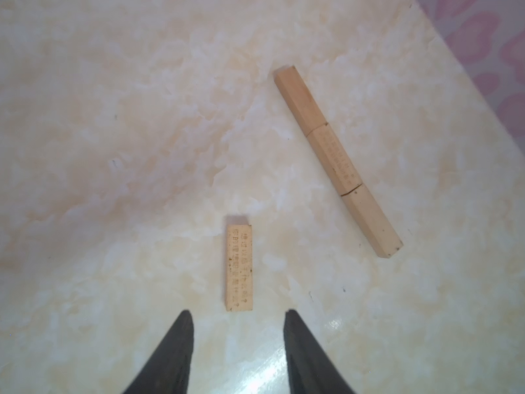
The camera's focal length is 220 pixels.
Q1. how far forward along the gripper's axis is the single printed wood block relative to the finger tips
A. 9.9 centimeters
B. 4.6 centimeters
C. 6.7 centimeters
A1. A.

